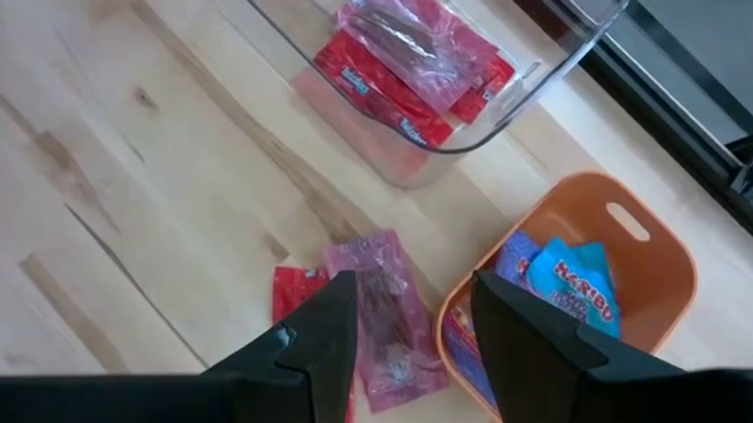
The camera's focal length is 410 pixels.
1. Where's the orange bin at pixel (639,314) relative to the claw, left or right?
Right.
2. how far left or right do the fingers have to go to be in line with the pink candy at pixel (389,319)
Left: 0.009 m.
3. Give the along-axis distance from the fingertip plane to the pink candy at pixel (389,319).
Roughly 0.137 m.
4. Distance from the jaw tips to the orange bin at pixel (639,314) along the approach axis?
Roughly 0.128 m.
